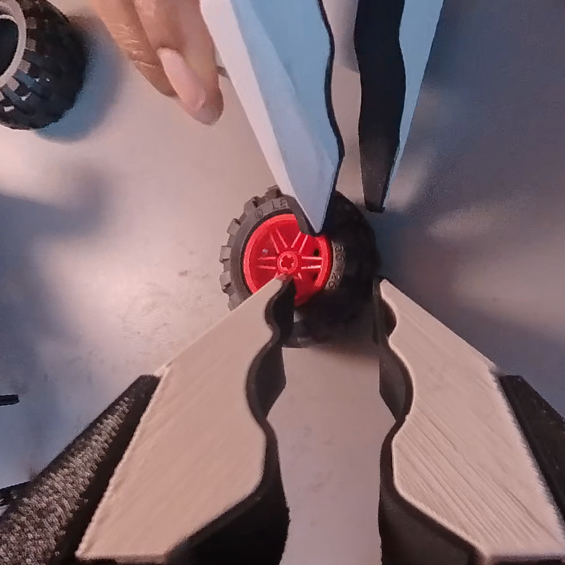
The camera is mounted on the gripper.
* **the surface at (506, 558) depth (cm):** 5.5
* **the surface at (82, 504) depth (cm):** 7.1
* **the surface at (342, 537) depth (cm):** 15.7
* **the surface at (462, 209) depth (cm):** 15.6
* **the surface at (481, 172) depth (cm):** 15.5
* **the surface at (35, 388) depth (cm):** 22.7
